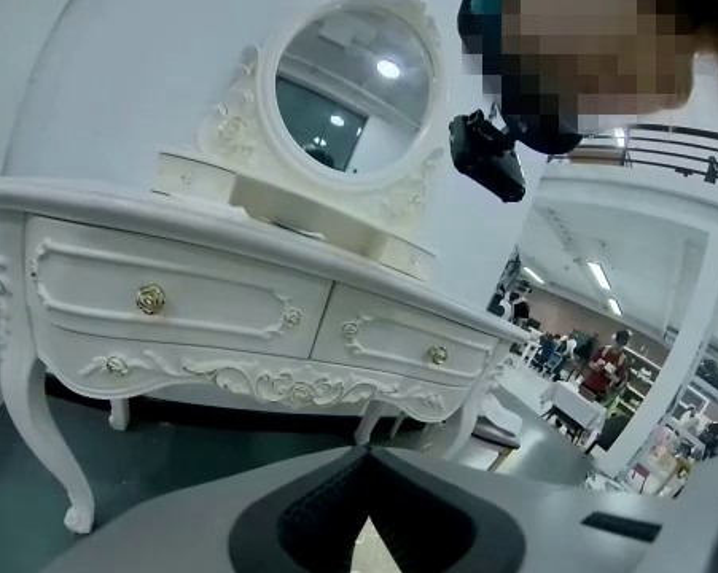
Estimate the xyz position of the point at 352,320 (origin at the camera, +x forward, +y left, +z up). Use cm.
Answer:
(33.2, 0.9, -4.7)

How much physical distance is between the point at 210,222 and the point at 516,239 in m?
1.177

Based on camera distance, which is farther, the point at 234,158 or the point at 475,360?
the point at 234,158

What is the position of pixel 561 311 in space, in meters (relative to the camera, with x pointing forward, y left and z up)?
(4.707, -4.805, -0.401)

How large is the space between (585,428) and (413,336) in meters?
3.068

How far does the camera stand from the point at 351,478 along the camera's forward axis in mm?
78

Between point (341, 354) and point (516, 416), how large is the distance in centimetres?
79.1

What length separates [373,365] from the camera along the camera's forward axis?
36.5 centimetres

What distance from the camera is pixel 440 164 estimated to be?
0.734 meters

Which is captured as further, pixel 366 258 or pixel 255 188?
pixel 366 258

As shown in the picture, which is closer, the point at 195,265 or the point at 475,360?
the point at 195,265

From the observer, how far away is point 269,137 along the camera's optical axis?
21.48 inches

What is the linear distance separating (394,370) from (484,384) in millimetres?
284

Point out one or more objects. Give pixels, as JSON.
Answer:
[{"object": "round mirror", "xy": [349, 99]}]

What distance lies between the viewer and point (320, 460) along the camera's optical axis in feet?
0.272

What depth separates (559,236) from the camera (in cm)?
336.9

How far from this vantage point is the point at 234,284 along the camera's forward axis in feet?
0.847

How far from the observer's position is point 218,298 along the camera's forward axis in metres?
0.255
